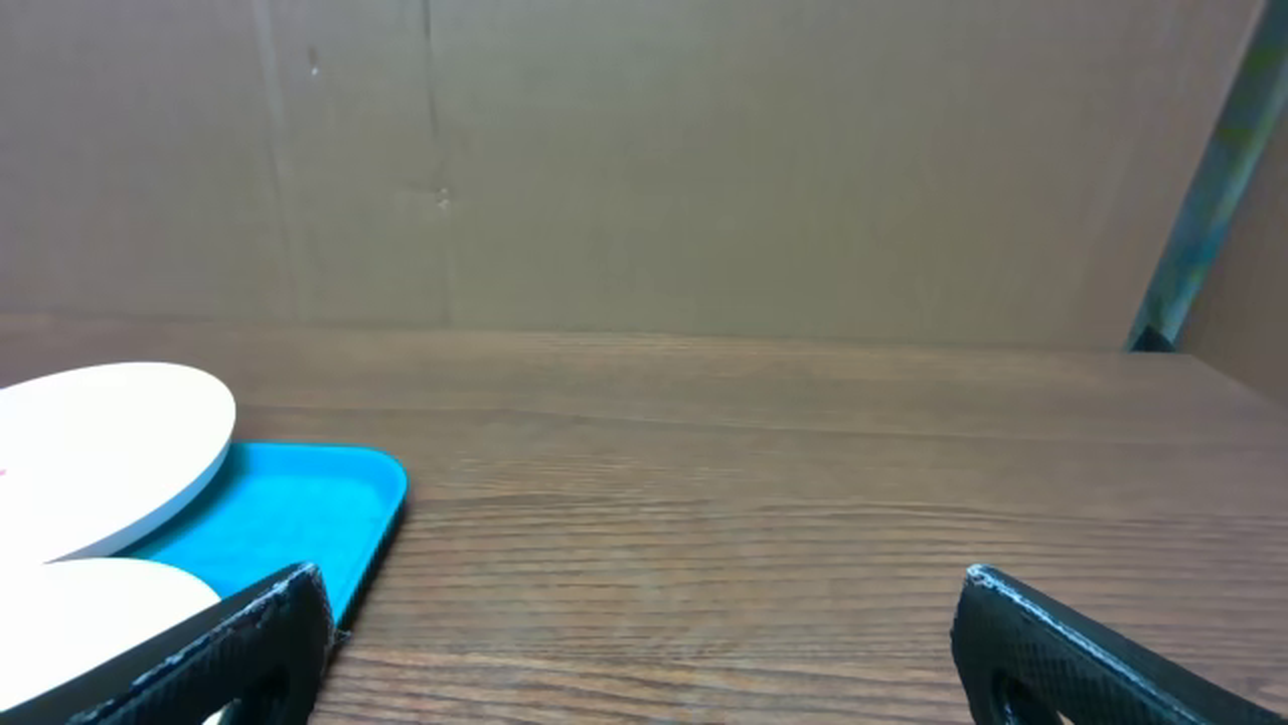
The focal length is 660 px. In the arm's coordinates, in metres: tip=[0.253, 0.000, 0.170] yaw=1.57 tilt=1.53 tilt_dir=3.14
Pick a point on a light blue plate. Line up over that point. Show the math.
Light blue plate: at (302, 500)
Going straight down, the gripper lands: below the picture
Gap right in the picture ≈ -0.197 m
Gap up in the picture ≈ 0.240 m
Picture right, in the arm's axes = (cos(yaw), sin(yaw)) = (cos(1.57), sin(1.57)) = (0.001, 1.000)
Picture up, in the arm's axes = (-sin(yaw), cos(yaw)) = (-1.000, 0.001)
Move = gap right * picture right + gap up * picture up = -0.197 * (0.001, 1.000) + 0.240 * (-1.000, 0.001) = (-0.240, -0.197) m
New position = tip + move = (0.253, 0.000) + (-0.240, -0.197) = (0.013, -0.197) m
Distance to move = sqrt((-0.240)^2 + (-0.197)^2) = 0.310 m
Already lined up (within 0.02 m)? 0.310 >= 0.02, so no
